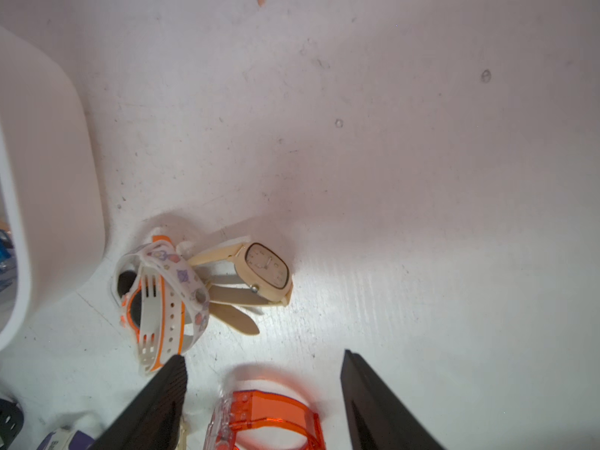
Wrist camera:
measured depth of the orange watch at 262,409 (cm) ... 16
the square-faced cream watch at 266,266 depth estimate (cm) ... 14
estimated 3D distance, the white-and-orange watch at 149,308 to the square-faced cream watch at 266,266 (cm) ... 7
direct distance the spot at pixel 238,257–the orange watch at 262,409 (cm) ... 9
